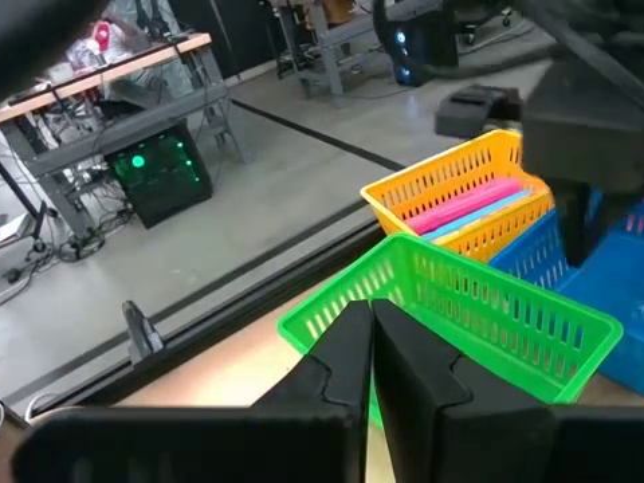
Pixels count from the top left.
How much more depth does the yellow basket at pixel (458, 189) have than the spot at (523, 250)?
0.10 m

Does the camera see the spot at (366, 165) at a greater distance than the spot at (228, 161)? (Y/N)
N

Okay, the spot at (277, 188) versus the spot at (258, 254): which one's closer to the camera?
the spot at (258, 254)

Measure the yellow basket at pixel (458, 189) to the spot at (258, 254), straight line.
1.73 m

